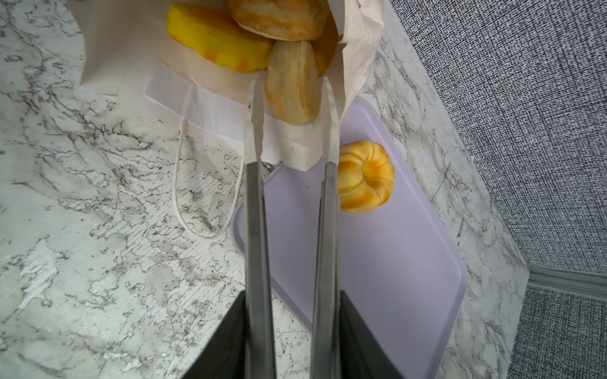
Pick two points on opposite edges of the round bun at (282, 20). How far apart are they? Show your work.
Real size ≈ 8.1 cm
Edge pixels: (235, 20), (325, 20)
Size in pixels = 325 - 235 = 90 px
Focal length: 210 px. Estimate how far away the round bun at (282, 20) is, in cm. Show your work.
Distance from the camera = focal length · real size / size in pixels = 210 · 8.1 / 90 = 18.9 cm
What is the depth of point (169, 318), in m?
0.190
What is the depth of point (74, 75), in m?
0.178
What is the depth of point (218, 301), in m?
0.210
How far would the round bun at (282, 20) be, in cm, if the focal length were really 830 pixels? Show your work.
Distance from the camera = focal length · real size / size in pixels = 830 · 8.1 / 90 = 74.7 cm
